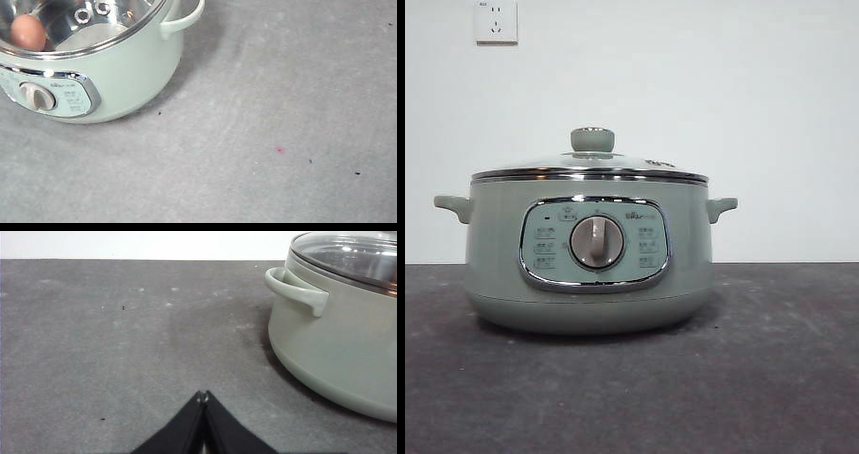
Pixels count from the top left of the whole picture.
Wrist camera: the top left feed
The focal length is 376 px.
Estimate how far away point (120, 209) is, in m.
0.438
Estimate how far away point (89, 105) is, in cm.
41.8
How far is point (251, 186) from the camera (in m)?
0.437
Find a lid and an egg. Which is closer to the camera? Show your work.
Lid: pixel (74, 0), depth ≈ 50.2 cm
Egg: pixel (28, 30), depth ≈ 45.3 cm
Depths: 45.3 < 50.2
Closer to the camera: egg
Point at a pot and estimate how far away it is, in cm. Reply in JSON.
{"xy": [112, 68], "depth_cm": 39.3}
